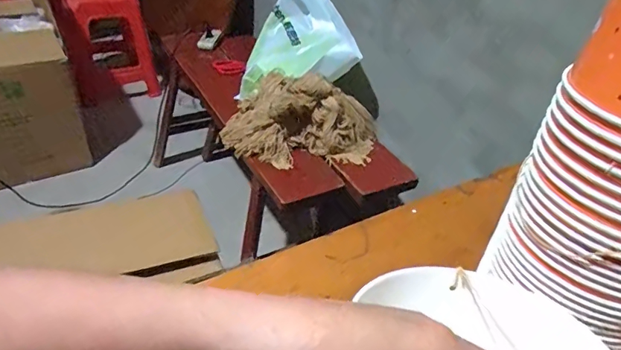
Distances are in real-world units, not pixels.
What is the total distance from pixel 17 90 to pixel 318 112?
3.648ft

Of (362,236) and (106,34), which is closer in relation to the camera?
(362,236)

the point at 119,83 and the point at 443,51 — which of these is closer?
the point at 443,51

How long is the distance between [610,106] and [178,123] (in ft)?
5.030

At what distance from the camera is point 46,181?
62.54 inches

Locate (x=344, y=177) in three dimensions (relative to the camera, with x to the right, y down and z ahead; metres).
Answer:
(0.076, 0.006, 0.982)

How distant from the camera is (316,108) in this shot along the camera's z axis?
1.001 meters

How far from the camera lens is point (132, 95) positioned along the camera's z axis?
207.7 centimetres

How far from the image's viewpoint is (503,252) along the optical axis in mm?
433

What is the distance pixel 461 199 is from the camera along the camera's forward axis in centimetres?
62.4

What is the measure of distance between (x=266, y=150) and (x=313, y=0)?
485 mm

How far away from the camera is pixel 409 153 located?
1175mm

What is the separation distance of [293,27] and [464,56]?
1.541 ft

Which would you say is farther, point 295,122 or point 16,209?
point 16,209

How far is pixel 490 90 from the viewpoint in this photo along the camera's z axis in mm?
1046

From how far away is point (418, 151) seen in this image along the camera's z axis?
116.4 cm

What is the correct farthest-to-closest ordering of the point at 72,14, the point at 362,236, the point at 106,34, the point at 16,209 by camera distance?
the point at 106,34 > the point at 72,14 > the point at 16,209 > the point at 362,236

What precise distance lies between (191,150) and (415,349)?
171.5cm

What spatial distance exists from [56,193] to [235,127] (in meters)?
0.852

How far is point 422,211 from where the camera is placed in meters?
0.601

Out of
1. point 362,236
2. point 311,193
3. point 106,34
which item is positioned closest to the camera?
point 362,236

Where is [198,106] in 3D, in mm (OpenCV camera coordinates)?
(-484, -294, 1896)

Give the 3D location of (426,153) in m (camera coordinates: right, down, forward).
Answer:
(0.304, -0.058, 1.154)
